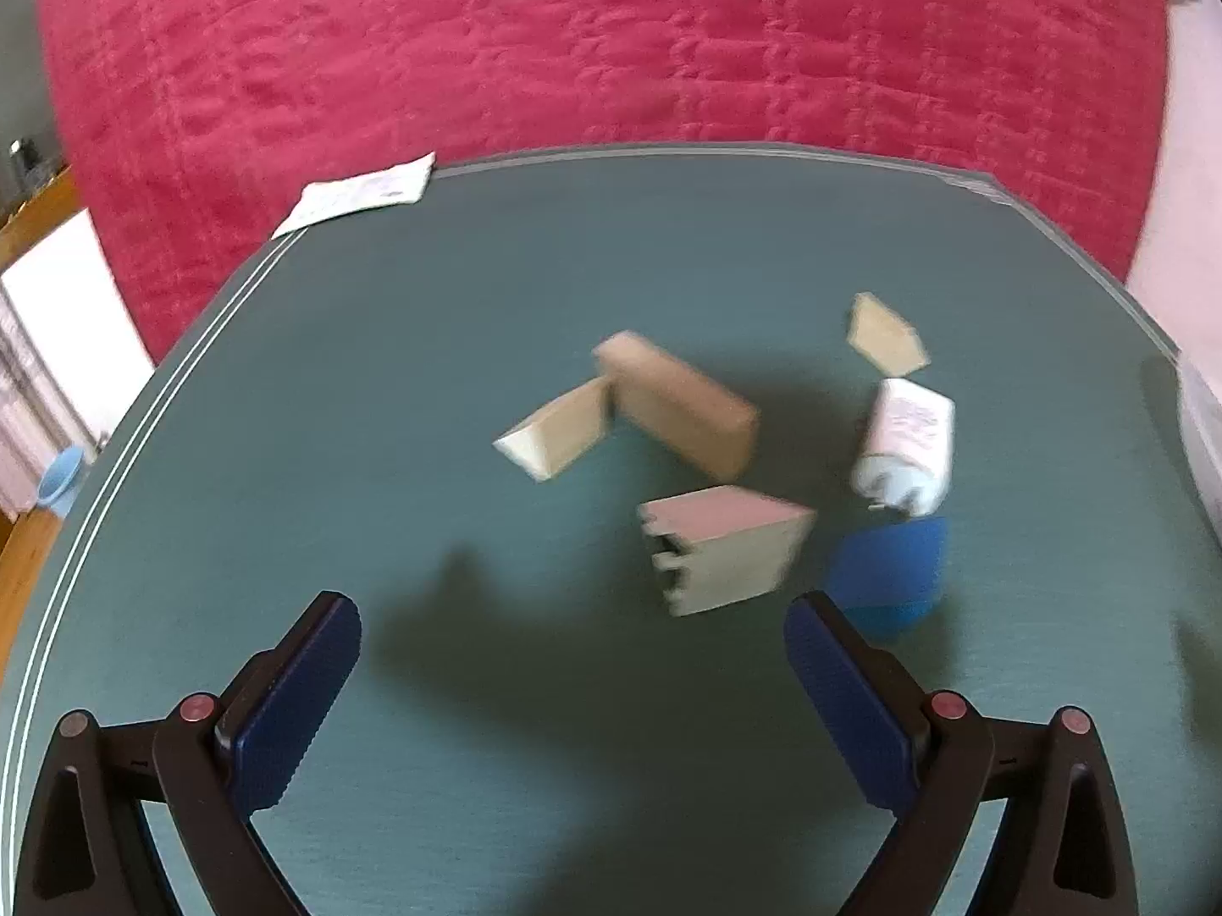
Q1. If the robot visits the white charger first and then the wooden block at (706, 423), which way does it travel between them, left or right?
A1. left

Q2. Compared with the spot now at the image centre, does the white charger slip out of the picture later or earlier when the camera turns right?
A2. later

